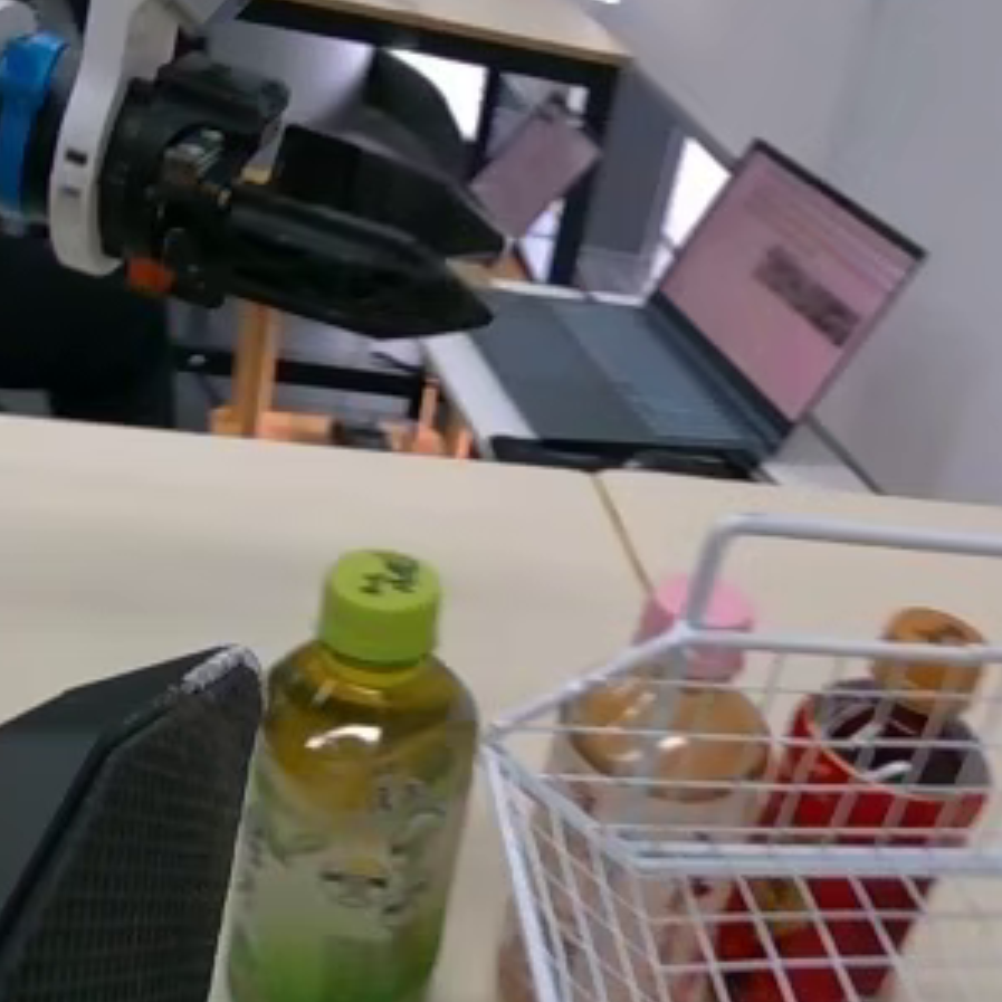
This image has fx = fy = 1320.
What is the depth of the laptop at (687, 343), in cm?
115.2
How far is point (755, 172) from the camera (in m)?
1.269
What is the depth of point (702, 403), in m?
1.163
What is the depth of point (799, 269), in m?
1.183
